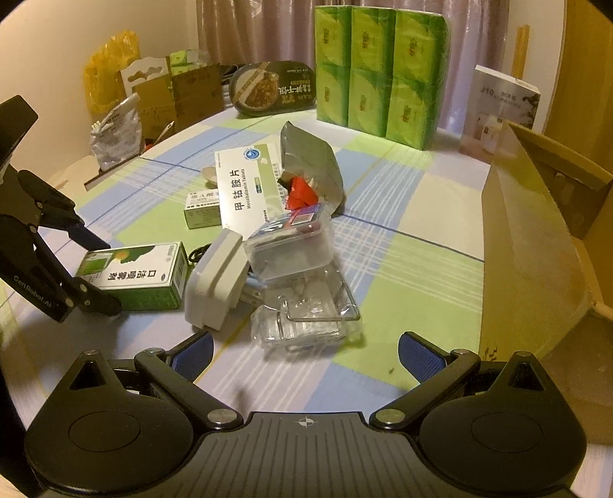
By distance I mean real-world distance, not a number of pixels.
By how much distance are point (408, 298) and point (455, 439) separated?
20.5 centimetres

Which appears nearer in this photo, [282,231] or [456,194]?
[282,231]

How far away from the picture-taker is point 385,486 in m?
0.04

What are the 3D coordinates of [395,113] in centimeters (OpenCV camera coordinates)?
(16.5, -27.5, 45.2)

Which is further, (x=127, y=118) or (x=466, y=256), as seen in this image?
(x=127, y=118)

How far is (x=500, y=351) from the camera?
5.98 inches

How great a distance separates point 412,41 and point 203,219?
0.43m

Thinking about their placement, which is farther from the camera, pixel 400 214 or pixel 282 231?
pixel 400 214

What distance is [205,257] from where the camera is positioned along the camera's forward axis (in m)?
0.18

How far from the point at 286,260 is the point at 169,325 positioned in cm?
11.7

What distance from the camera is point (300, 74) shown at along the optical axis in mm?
561

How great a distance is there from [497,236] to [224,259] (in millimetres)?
249

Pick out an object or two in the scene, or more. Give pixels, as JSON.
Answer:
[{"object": "clear plastic packaging", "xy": [307, 307]}]

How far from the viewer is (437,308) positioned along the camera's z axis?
0.23 metres

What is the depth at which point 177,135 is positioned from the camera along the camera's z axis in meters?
0.53

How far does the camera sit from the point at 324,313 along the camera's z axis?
20.4 centimetres

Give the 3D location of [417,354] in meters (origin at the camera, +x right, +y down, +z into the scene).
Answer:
(0.048, 0.038, 0.113)

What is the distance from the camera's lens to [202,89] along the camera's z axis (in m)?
1.10
